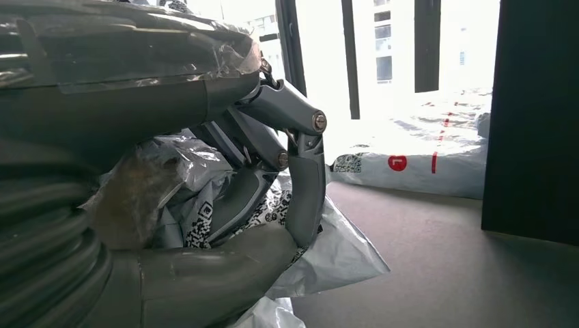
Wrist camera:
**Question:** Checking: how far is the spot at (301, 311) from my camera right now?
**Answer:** approx. 17 centimeters

